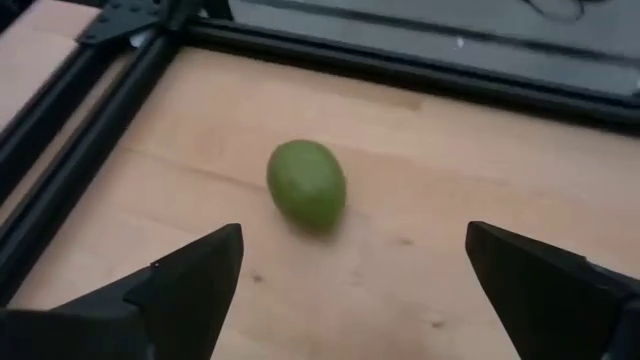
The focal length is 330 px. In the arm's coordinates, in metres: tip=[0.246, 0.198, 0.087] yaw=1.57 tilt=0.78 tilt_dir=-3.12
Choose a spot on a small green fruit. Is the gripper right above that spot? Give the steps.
Small green fruit: pixel (307, 184)
Spot straight below the gripper: (343, 282)
Error right in the picture ≈ -0.020 m
Error up in the picture ≈ 0.049 m
Picture right, in the arm's axes = (cos(yaw), sin(yaw)) = (cos(1.57), sin(1.57)) = (0.001, 1.000)
Picture up, in the arm's axes = (-sin(yaw), cos(yaw)) = (-1.000, 0.001)
Move = error right × picture right + error up × picture up = -0.020 × (0.001, 1.000) + 0.049 × (-1.000, 0.001) = (-0.049, -0.020) m
Target = tip + move = (0.246, 0.198) + (-0.049, -0.020) = (0.197, 0.178) m
Length of the move = √((-0.049)² + (-0.020)²) = 0.053 m
Lined up (within 0.02 m)? 0.053 ≥ 0.02, so no
